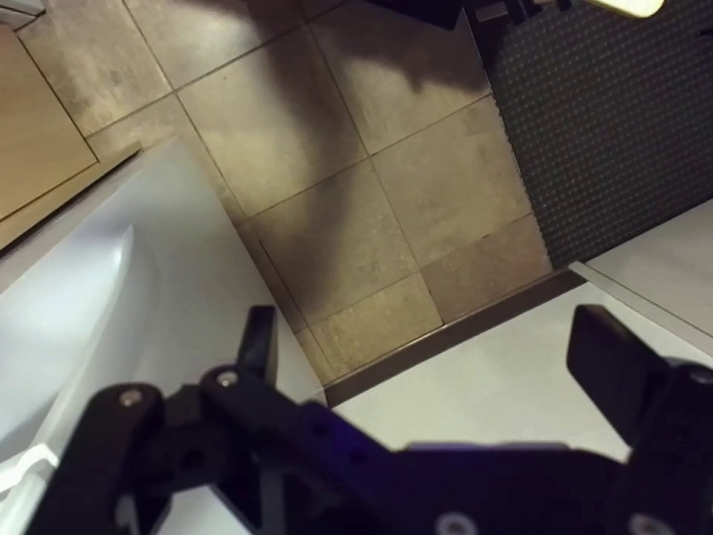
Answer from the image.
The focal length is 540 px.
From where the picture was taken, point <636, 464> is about 8 cm away.
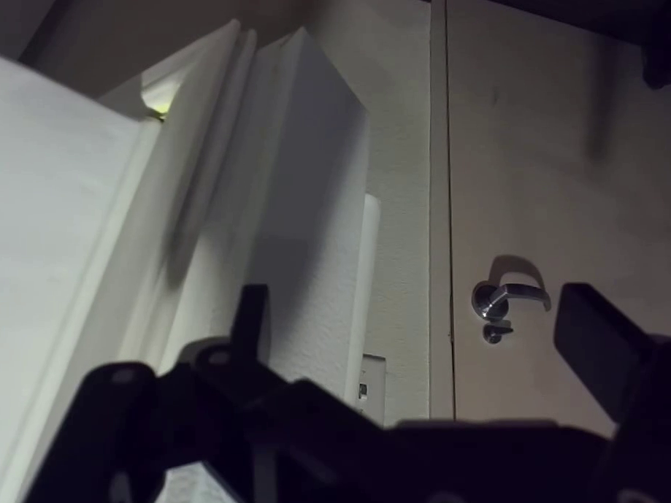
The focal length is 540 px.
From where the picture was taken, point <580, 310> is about 15 cm away.
